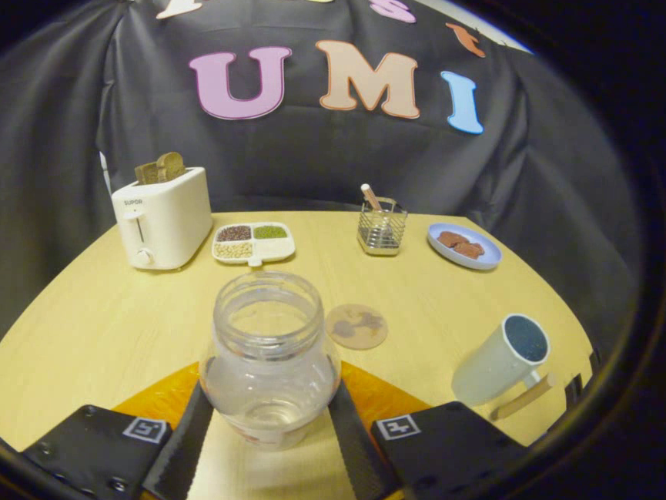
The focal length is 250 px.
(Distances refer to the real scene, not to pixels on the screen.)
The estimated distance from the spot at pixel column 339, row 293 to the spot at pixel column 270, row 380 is 274 millimeters.
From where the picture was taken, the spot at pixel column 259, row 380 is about 86 millimeters away.
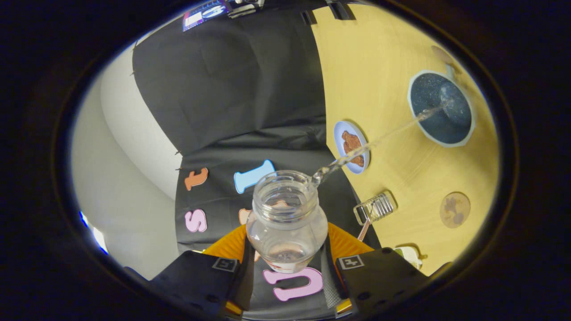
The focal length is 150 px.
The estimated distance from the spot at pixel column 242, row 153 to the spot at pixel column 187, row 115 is 664 millimeters.
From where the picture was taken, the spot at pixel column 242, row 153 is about 1084 millimeters away.
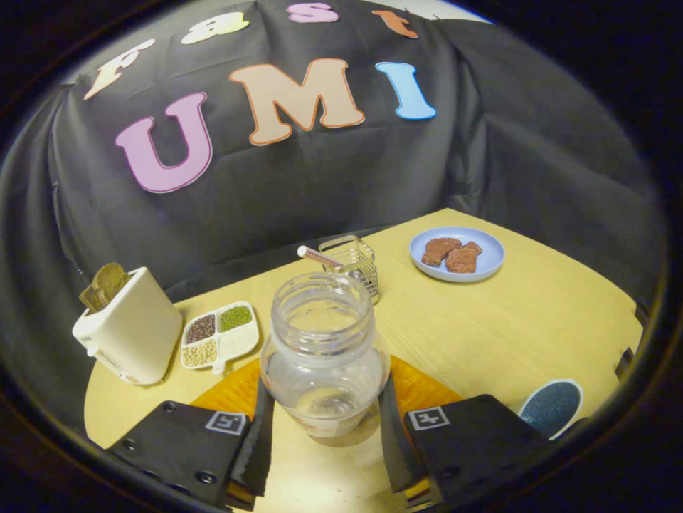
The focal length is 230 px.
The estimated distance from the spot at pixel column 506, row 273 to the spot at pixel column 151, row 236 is 852 millimeters.
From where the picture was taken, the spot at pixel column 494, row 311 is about 294 millimeters away.
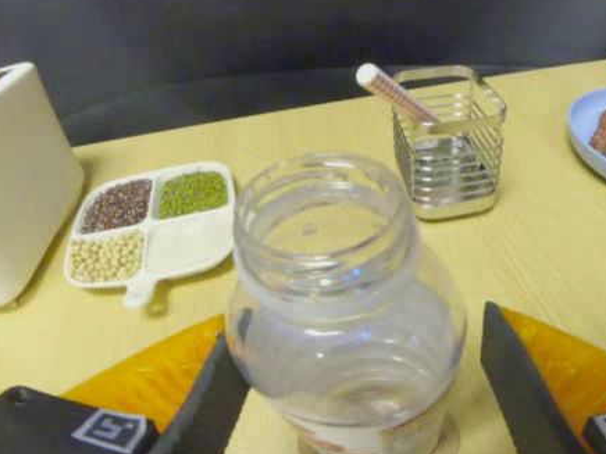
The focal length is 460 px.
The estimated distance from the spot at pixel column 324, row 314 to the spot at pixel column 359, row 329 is 11 millimeters.
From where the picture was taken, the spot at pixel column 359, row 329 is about 107 millimeters away.
